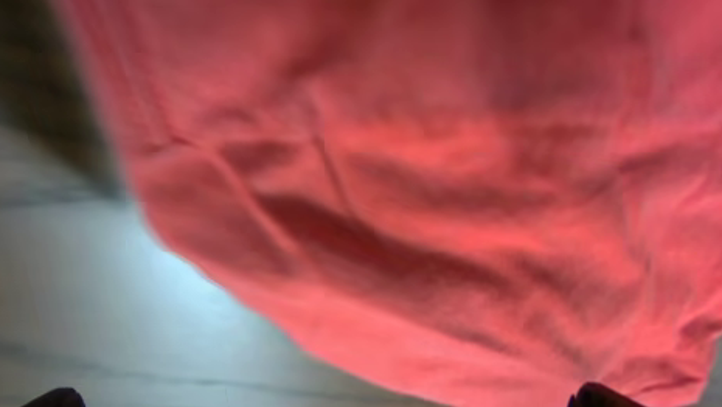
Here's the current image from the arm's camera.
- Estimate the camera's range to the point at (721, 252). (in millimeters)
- 185 millimeters
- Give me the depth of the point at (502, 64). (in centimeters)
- 12.8 centimeters
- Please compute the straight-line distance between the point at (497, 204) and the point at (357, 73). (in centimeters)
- 5.9 centimeters
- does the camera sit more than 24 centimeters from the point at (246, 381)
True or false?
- False
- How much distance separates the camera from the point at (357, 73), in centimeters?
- 11.7 centimeters
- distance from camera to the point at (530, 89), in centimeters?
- 13.3 centimeters
